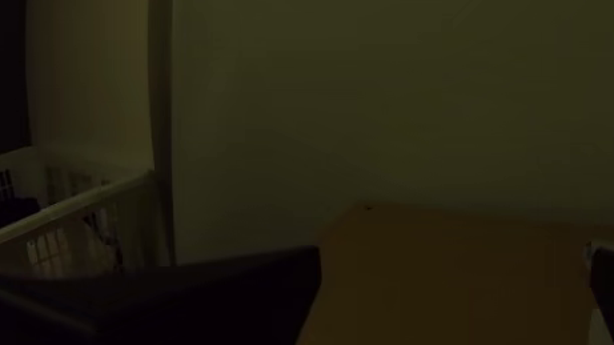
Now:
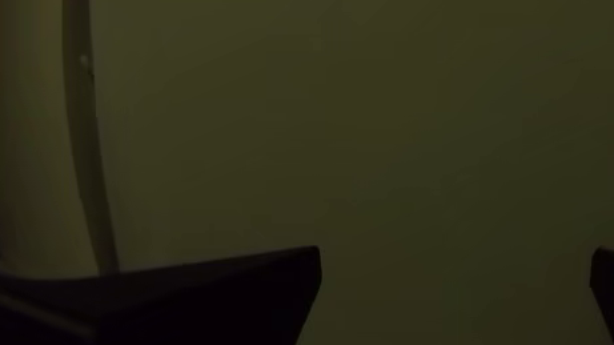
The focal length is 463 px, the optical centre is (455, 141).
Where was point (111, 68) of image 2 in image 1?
out of view
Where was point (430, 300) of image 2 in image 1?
[459, 63]
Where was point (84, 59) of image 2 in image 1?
out of view
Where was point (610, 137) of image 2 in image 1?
out of view
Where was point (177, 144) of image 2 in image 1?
out of view
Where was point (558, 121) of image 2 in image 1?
out of view
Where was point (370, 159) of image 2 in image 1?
out of view
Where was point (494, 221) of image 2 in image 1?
out of view
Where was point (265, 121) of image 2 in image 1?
out of view
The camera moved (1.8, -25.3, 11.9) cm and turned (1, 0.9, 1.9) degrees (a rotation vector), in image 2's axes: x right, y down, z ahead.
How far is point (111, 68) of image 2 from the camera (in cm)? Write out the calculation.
Same point in image 1: out of view, so can't triangulate
Depth ≈ 47.4 cm
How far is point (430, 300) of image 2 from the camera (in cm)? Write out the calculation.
Same point in image 1: (459, 63)
Lens distortion: too large to triangulate
Depth ≈ 45.9 cm
